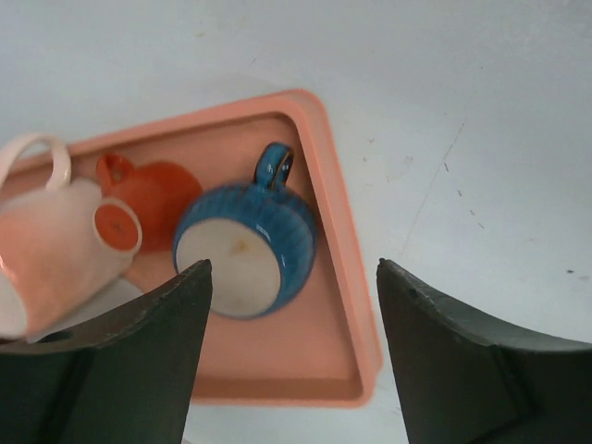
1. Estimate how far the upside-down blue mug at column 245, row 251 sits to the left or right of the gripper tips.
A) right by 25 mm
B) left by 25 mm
B)
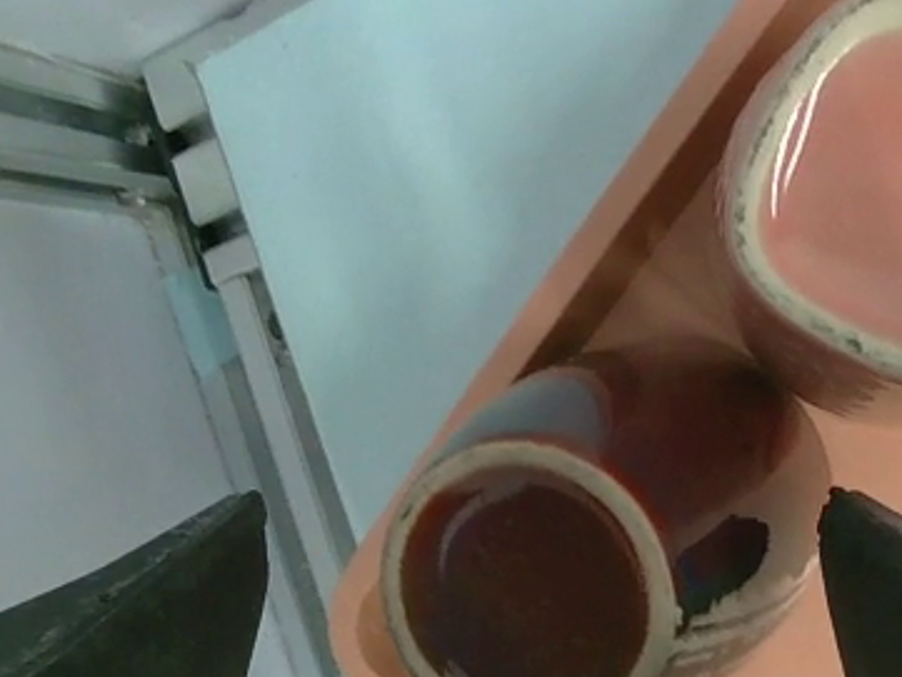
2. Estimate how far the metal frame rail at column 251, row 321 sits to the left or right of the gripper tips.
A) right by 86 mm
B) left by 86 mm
B)
